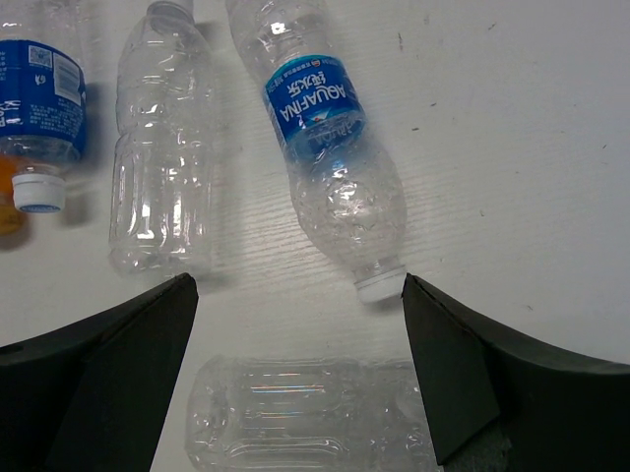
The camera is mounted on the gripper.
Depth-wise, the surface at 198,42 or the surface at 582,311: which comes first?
the surface at 582,311

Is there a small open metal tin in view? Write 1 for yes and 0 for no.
0

